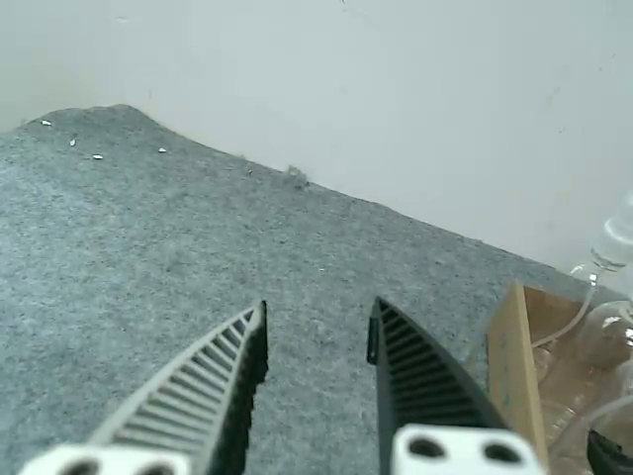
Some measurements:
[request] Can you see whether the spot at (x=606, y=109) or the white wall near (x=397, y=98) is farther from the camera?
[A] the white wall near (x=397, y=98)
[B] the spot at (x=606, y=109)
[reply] A
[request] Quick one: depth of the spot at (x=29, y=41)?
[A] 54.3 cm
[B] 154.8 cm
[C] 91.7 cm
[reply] A
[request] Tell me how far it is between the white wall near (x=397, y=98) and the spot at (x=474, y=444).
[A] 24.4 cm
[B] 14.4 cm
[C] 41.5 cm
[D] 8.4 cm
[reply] C
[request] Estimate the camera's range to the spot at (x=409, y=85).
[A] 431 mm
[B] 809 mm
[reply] A
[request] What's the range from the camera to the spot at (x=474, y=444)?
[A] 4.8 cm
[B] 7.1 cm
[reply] B
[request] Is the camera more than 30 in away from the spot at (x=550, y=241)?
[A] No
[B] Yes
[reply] A
